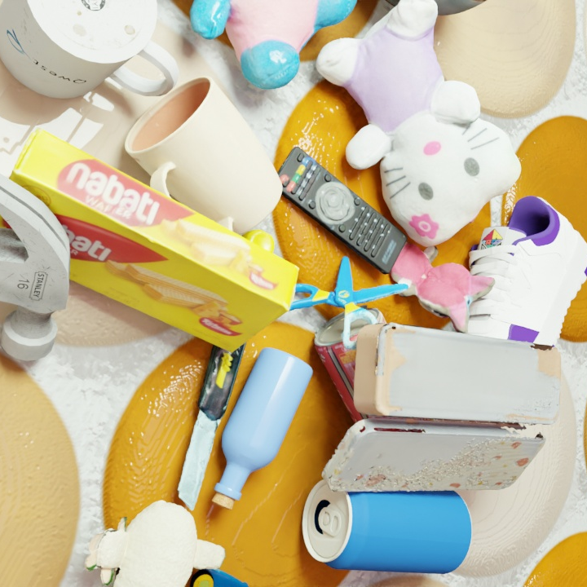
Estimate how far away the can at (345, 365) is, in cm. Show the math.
Opposite edges: (378, 309), (354, 422)
Real span across the line of sight ≈ 10.4 cm
Span in pixels = √((378 − 354)² + (422 − 309)²) = 116 px
Focal length ≈ 750 px
Depth = focal length × real span / span in pixels = 750 × 10.4 / 116 = 67.2 cm
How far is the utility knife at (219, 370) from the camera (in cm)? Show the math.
Opposite edges: (262, 230), (185, 504)
Real span across the line of sight ≈ 23.2 cm
Span in pixels = √((262 − 185)² + (504 − 230)²) = 285 px
Depth = focal length × real span / span in pixels = 750 × 23.2 / 285 = 61.1 cm
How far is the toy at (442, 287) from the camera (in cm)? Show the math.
Opposite edges: (404, 245), (486, 292)
Real span across the line of sight ≈ 9.3 cm
Span in pixels = √((486 − 404)² + (292 − 245)²) = 95 px
Depth = focal length × real span / span in pixels = 750 × 9.3 / 95 = 73.4 cm
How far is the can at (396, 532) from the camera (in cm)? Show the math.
Opposite edges: (301, 521), (471, 538)
Real span across the line of sight ≈ 15.4 cm
Span in pixels = √((471 − 301)² + (538 − 521)²) = 171 px
Depth = focal length × real span / span in pixels = 750 × 15.4 / 171 = 67.5 cm
